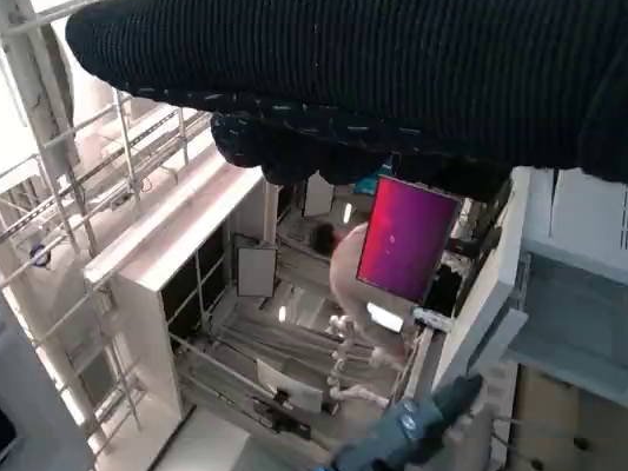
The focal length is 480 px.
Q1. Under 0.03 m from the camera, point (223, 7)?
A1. no

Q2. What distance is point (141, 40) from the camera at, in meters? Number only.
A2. 0.074

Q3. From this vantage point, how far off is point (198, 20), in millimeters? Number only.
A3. 69

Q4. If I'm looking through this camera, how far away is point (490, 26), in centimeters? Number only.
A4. 5.6

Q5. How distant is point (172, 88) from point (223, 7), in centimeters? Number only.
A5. 1.6

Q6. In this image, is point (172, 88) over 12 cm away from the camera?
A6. no

